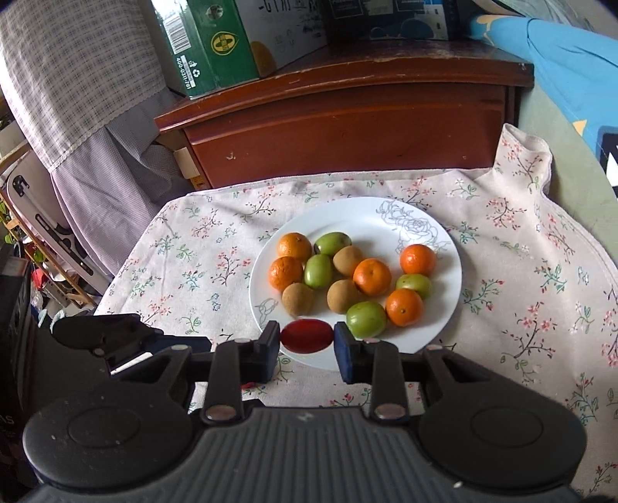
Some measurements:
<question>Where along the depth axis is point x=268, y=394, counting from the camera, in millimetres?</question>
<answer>approximately 219 millimetres</answer>
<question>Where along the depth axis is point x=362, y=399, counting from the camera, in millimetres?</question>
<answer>approximately 195 millimetres</answer>
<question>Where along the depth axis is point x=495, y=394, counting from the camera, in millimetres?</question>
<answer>approximately 55 millimetres</answer>
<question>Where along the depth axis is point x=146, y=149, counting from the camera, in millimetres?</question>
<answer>approximately 512 millimetres</answer>
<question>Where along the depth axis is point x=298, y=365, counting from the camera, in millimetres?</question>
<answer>approximately 232 millimetres</answer>
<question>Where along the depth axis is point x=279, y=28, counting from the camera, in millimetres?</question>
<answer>approximately 288 millimetres</answer>
